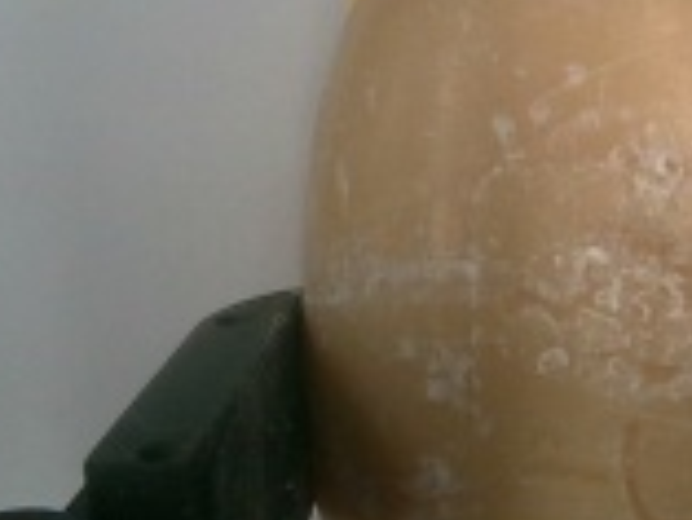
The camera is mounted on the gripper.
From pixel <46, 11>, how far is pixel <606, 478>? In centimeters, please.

15.4 centimetres

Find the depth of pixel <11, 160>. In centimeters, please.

19.2 centimetres

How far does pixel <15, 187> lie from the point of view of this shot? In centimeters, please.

19.2 centimetres

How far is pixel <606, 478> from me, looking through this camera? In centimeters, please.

7.2 centimetres

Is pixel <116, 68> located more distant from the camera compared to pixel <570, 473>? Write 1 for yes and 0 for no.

1

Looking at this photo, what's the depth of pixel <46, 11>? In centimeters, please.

19.1 centimetres

